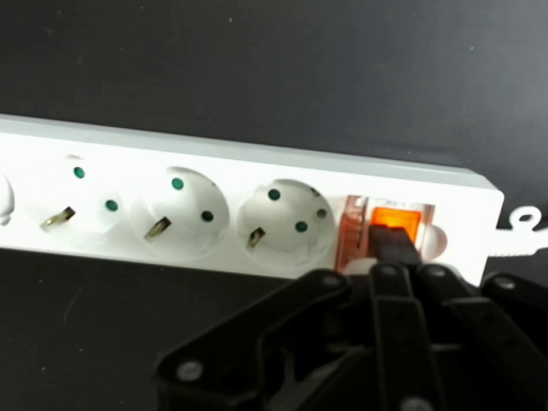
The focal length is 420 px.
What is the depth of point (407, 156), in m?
0.199
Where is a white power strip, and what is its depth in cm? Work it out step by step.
Location: (132, 177)
Opposite edges: (211, 269), (226, 141)
Size in the image = sqrt((226 - 211)^2 + (269 - 141)^2) = 129 px
Actual size ≈ 5.7 cm
Depth = focal length * actual size / size in the image = 420 * 5.7 / 129 = 18.6 cm
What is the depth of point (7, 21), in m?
0.181
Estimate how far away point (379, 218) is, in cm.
17.2
